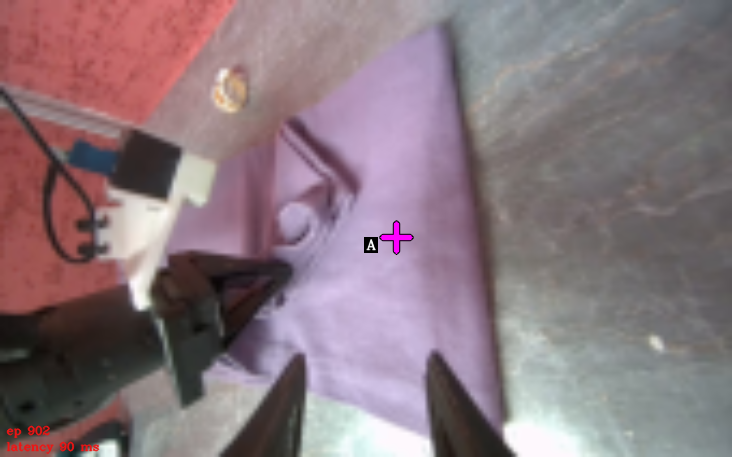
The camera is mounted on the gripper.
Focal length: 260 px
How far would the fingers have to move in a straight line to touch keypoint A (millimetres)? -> 87 mm
